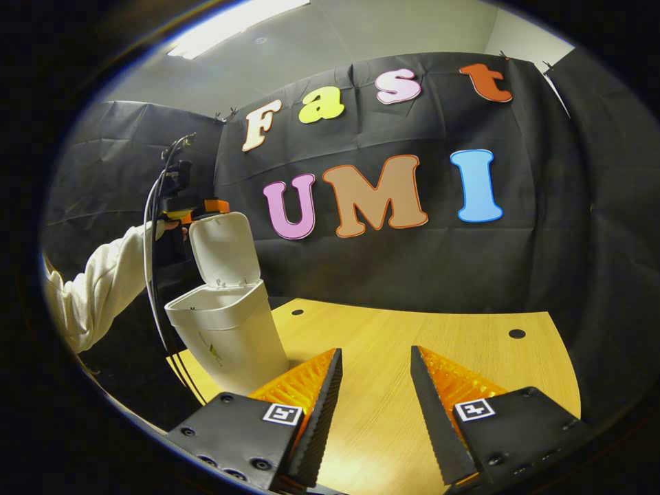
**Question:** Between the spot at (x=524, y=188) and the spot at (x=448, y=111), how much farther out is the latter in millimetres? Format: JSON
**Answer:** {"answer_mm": 86}

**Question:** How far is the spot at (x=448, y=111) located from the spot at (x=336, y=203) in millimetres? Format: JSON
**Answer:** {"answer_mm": 592}

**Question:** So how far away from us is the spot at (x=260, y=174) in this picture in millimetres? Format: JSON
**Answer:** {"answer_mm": 1030}

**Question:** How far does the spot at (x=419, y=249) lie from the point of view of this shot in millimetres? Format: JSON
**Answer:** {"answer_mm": 731}

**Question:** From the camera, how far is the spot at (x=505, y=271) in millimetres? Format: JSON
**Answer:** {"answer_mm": 585}

